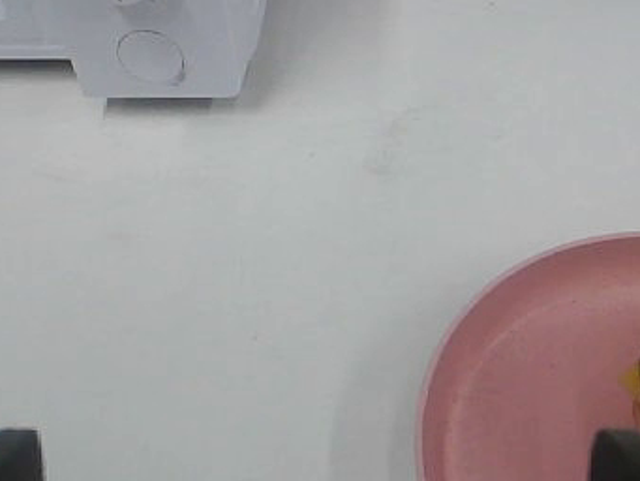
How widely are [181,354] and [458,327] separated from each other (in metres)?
0.13

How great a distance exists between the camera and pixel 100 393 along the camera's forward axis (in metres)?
0.42

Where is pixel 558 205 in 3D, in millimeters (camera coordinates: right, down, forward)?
(121, -18, 476)

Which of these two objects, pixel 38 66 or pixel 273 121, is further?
pixel 38 66

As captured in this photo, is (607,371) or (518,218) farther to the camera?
(518,218)

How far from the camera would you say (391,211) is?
19.01 inches

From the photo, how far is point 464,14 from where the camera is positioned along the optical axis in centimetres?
59.2

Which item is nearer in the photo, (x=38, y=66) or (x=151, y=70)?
(x=151, y=70)

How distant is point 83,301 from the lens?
46.0cm

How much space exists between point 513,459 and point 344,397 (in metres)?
0.08

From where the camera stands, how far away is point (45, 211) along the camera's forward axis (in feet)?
1.66

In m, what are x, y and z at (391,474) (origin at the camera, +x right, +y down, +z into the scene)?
(0.029, 0.096, 0.383)

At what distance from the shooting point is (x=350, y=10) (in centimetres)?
60.5

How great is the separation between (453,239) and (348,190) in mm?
65

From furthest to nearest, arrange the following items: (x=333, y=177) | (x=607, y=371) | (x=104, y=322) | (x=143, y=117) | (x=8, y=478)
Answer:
(x=143, y=117) → (x=333, y=177) → (x=104, y=322) → (x=607, y=371) → (x=8, y=478)

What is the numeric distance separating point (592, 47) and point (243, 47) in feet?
0.68

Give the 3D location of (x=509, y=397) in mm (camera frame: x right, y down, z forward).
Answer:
(79, 66, 392)

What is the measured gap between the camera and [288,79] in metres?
0.56

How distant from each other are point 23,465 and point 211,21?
1.344ft

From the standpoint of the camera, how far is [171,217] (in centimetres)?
49.4

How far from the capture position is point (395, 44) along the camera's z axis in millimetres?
578

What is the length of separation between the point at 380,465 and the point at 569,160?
205 millimetres

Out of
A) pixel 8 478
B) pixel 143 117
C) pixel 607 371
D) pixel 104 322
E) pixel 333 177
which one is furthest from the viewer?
pixel 143 117
